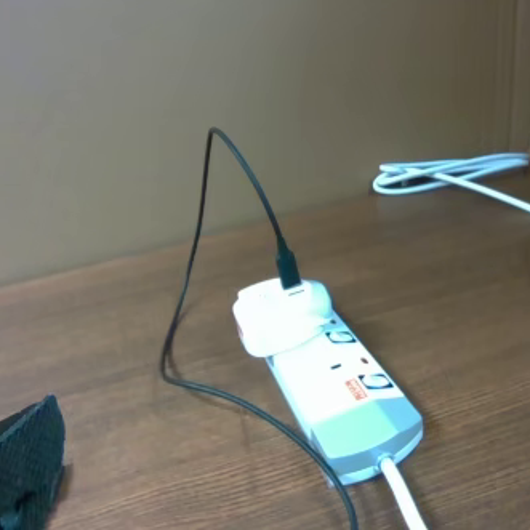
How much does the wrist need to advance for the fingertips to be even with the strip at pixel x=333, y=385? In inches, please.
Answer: 7.5 in.
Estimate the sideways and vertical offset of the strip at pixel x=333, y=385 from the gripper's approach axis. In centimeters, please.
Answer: You'd move 1.3 cm to the right and 15.1 cm down.
